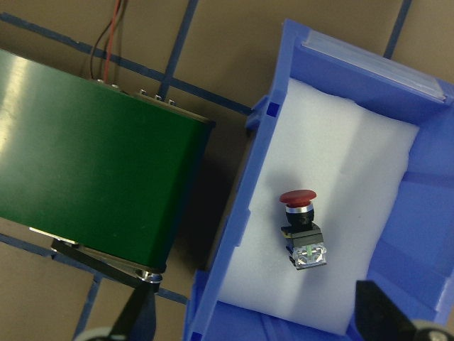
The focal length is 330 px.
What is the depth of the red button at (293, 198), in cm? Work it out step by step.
Real size ≈ 3.6 cm
Opposite edges: (279, 200), (315, 197)
Size in the image = √((315 - 279)² + (200 - 197)²) = 36 px
Depth = focal length × real size / size in the image = 330 × 3.6 / 36 = 33.0 cm
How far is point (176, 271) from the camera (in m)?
0.398
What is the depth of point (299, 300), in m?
0.380
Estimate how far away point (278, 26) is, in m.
0.387
